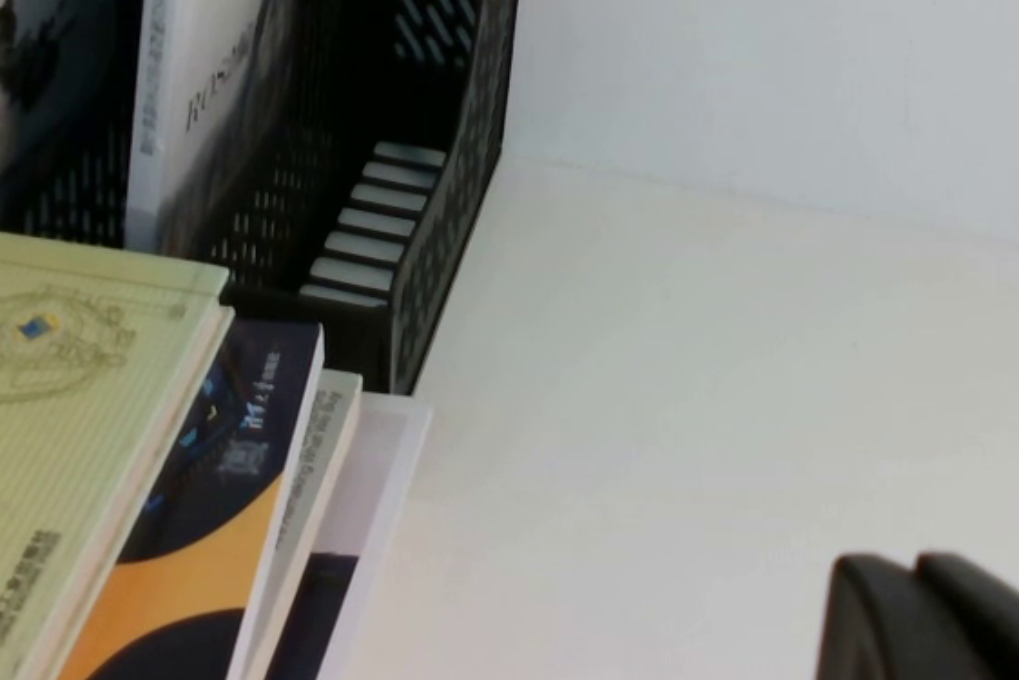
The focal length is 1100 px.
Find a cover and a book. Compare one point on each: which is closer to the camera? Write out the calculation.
Cover: pixel (164, 650), depth: about 30.6 cm
Book: pixel (49, 359), depth: about 35.3 cm
Depths: 30.6 < 35.3
Closer: cover
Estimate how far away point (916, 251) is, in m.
0.62
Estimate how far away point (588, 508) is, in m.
0.47
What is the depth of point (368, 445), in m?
0.43
